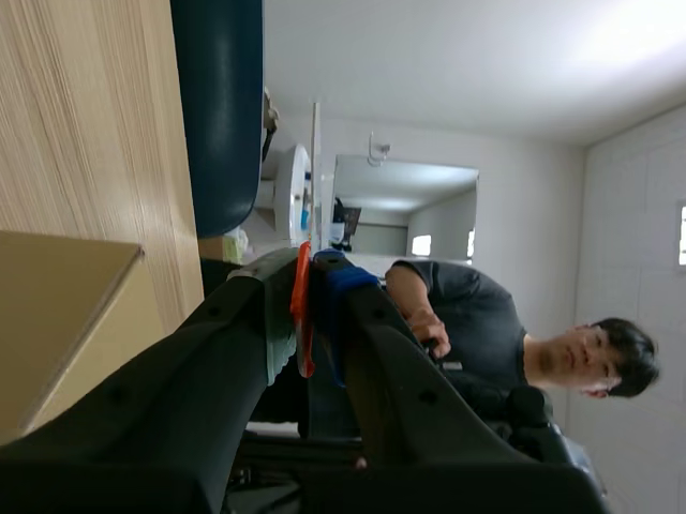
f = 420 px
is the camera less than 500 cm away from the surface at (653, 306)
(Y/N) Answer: Y
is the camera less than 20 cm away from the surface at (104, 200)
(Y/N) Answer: N
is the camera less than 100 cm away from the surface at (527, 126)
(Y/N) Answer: N
